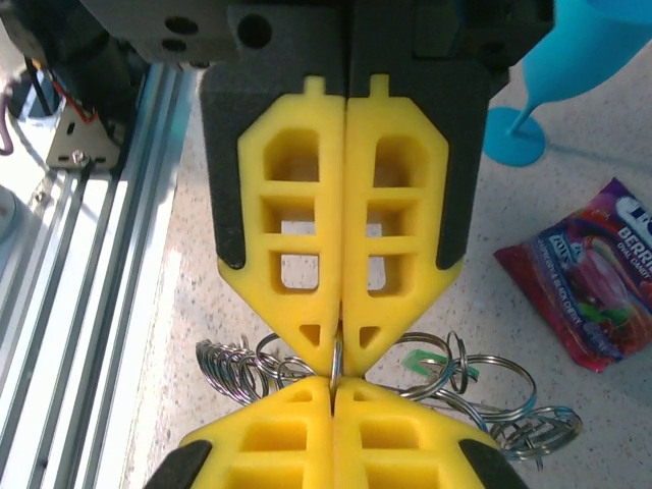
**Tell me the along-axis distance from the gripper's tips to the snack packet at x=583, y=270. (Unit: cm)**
22.4cm.

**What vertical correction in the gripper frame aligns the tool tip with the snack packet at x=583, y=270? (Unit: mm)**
Down: 92mm.

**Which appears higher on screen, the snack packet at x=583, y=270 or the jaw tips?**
The snack packet at x=583, y=270.

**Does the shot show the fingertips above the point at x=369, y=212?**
No.

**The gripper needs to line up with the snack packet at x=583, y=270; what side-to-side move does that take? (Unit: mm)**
Right: 214mm.

